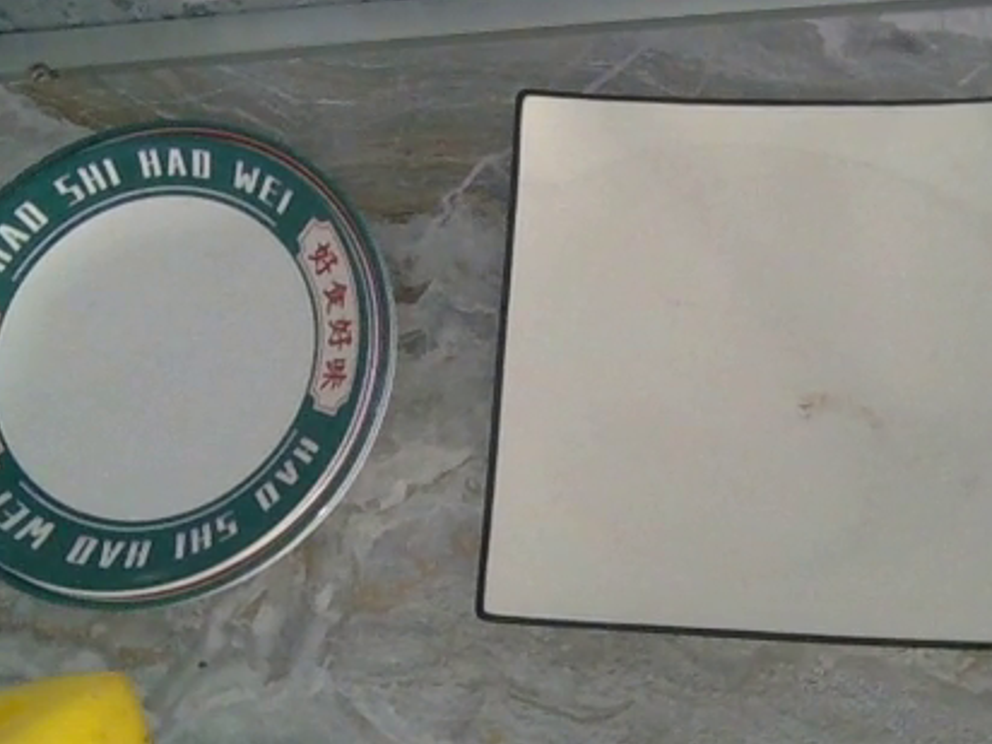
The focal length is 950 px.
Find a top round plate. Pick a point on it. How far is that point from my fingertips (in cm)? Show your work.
Where the fingertips would meet: at (612, 725), depth ≈ 9.3 cm
Top round plate: at (150, 343), depth ≈ 37.5 cm
Forward = object depth - fingertip depth = 37.5 - 9.3 = 28.2 cm
Right of the fingertips ≈ -18.0 cm
Down from the fingertips ≈ -4.6 cm
Distance = √(forward² + right² + down²) = √(28.2² + (-18.0)² + (-4.6)²) = 33.8 cm
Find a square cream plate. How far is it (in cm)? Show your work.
Location: (776, 417)
Edges: (776, 633), (779, 103)
Size in pixels = √((779 - 776)² + (633 - 103)²) = 530 px
Real size ≈ 21.6 cm
Distance = focal length · real size / size in pixels = 950 · 21.6 / 530 = 38.7 cm
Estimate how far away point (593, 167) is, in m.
0.39
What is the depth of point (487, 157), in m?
0.41
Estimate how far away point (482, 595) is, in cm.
36.1
